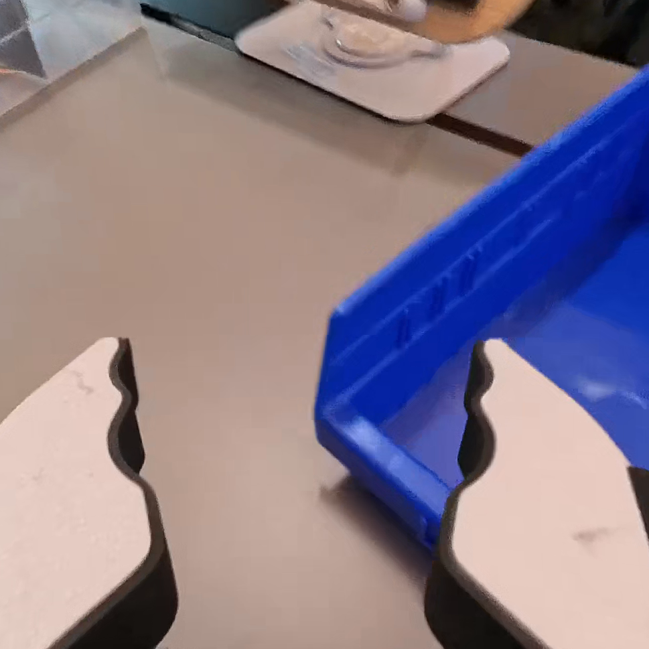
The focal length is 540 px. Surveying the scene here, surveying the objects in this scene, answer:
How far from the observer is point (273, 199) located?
0.406 metres

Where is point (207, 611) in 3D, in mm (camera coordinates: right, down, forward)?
(-52, 128, 225)

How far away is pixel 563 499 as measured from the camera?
0.265ft

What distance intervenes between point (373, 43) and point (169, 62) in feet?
0.638

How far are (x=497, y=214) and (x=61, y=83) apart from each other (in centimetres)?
44.5

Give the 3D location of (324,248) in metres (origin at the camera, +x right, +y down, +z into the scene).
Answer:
(-0.001, -0.049, 0.372)

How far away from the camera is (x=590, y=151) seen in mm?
303

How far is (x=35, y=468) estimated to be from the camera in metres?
0.082

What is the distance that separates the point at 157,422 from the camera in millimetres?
286

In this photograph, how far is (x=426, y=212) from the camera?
0.396 metres

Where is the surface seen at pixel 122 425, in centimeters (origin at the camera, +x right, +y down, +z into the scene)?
(-3.6, 1.8, 9.3)

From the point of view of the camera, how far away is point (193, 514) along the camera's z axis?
254 mm

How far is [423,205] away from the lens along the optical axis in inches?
15.76

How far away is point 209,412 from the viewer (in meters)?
0.290

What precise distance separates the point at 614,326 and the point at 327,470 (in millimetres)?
192
